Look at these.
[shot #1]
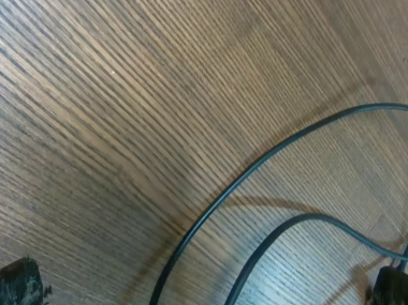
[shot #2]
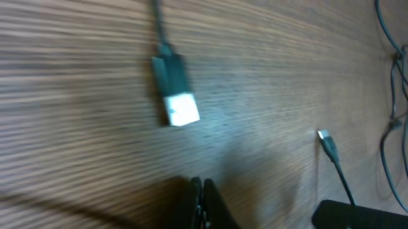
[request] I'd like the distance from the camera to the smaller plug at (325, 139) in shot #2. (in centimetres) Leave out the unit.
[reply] 17.8
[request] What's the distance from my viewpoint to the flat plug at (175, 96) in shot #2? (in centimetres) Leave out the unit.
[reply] 8.6
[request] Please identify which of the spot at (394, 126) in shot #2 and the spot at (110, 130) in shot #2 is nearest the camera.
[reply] spot at (110, 130) in shot #2
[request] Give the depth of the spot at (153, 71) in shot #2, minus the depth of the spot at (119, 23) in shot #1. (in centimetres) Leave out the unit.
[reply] -4.8
